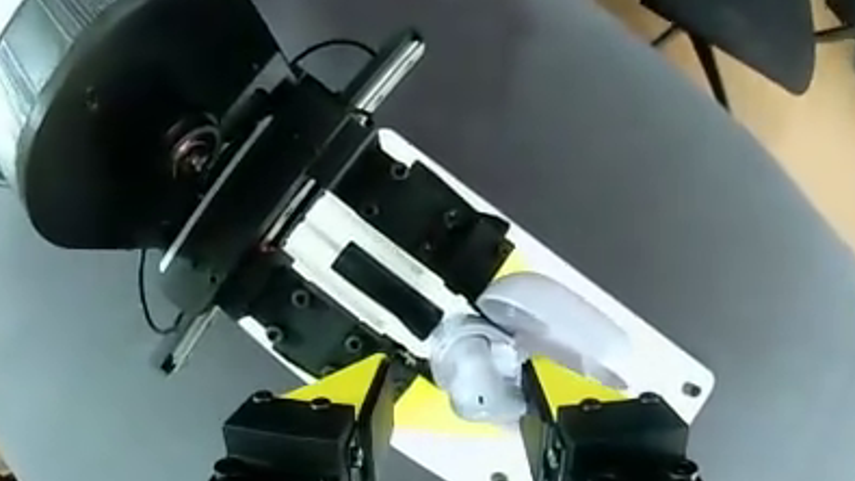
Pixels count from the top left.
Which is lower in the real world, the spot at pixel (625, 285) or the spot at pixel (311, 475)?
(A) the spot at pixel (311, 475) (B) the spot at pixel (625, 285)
(B)

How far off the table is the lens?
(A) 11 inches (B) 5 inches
(A)

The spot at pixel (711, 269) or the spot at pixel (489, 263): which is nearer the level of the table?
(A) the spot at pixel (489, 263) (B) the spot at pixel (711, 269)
(B)

